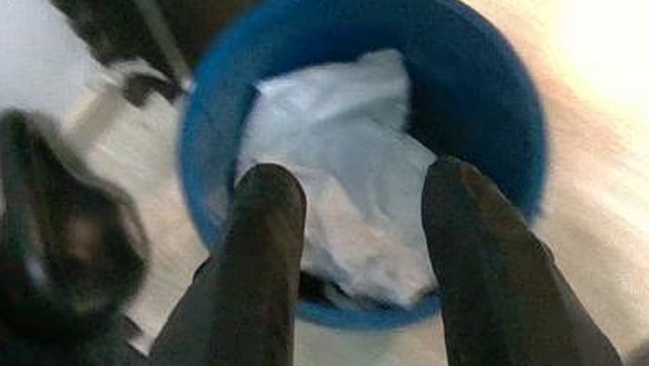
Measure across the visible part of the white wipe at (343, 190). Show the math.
Actual size ≈ 23.1 cm
Edges: (307, 67), (376, 300)
Size in pixels = √((376 − 307)² + (300 − 67)²) = 243 px
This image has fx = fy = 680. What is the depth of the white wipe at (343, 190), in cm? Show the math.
Distance = focal length × actual size / size in pixels = 680 × 23.1 / 243 = 64.6 cm
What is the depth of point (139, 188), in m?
0.825
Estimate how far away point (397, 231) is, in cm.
64.0
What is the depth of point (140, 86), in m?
0.816
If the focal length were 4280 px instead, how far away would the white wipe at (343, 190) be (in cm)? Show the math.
Distance = focal length × actual size / size in pixels = 4280 × 23.1 / 243 = 406.9 cm
